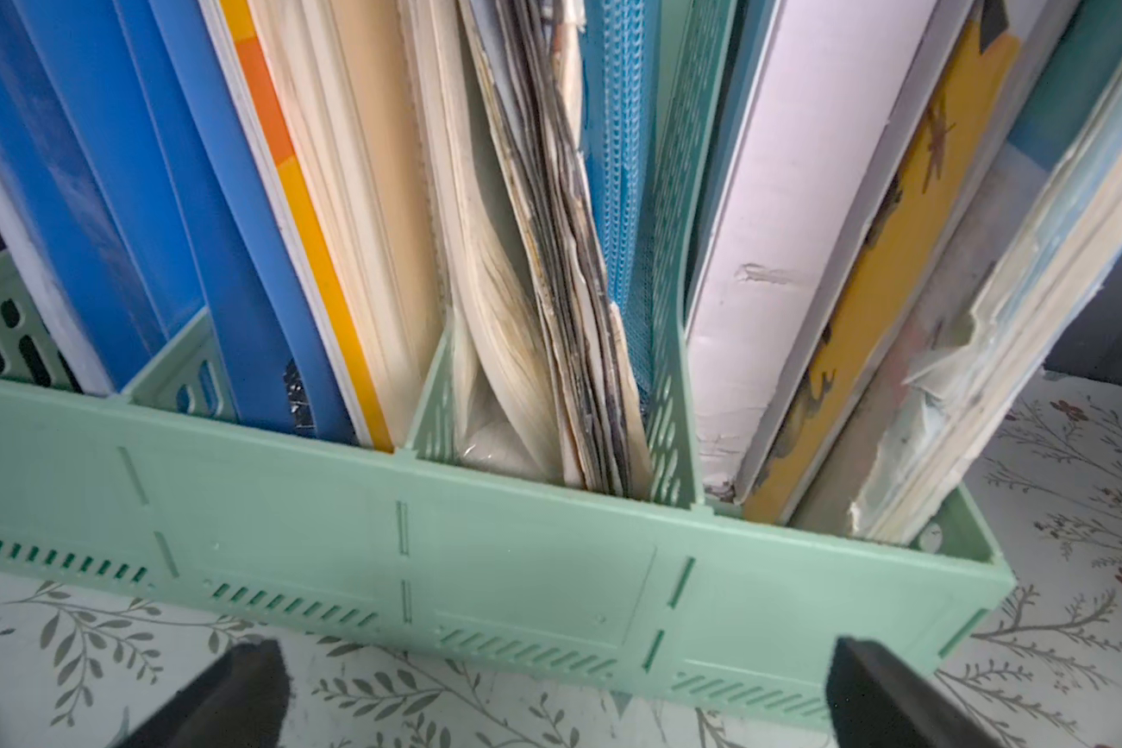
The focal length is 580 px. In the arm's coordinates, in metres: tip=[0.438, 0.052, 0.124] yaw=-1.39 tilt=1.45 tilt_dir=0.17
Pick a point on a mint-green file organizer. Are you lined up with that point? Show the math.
Mint-green file organizer: pixel (440, 568)
Going straight down, the gripper lands: below the image
Gap right in the image ≈ -0.027 m
Gap up in the image ≈ 0.058 m
Image right, in the arm's axes = (cos(yaw), sin(yaw)) = (cos(-1.39), sin(-1.39)) = (0.180, -0.984)
Image up, in the arm's axes = (-sin(yaw), cos(yaw)) = (0.984, 0.180)
Move = gap right * image right + gap up * image up = -0.027 * (0.180, -0.984) + 0.058 * (0.984, 0.180) = (0.052, 0.037) m
New position = tip + move = (0.438, 0.052) + (0.052, 0.037) = (0.490, 0.089) m
Length of the move = sqrt(0.052^2 + 0.037^2) = 0.064 m
Lined up (within 0.02 m)? 0.064 >= 0.02, so no
